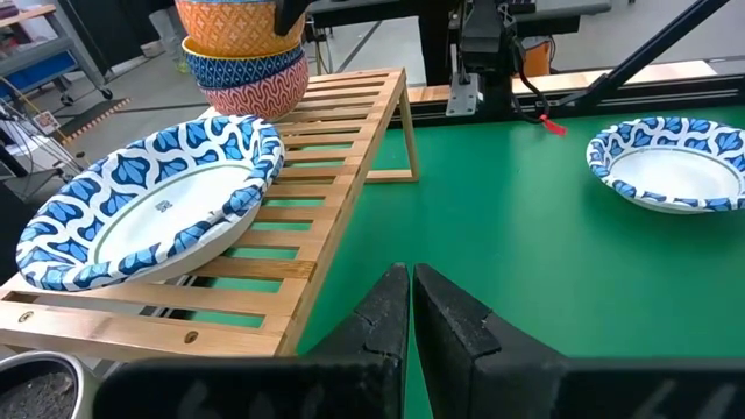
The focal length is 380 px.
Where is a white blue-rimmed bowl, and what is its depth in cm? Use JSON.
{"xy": [151, 213], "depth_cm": 30.3}
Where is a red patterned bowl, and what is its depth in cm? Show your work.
Position in the image: (268, 98)
Edge pixels: (217, 109), (308, 81)
Size in pixels = sqrt((308 - 217)**2 + (109 - 81)**2) = 95 px
Actual size ~ 10.2 cm
Distance = focal length * actual size / size in pixels = 380 * 10.2 / 95 = 40.8 cm
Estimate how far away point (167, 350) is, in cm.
21.2
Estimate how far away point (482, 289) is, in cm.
41.1
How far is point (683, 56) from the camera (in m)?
2.33
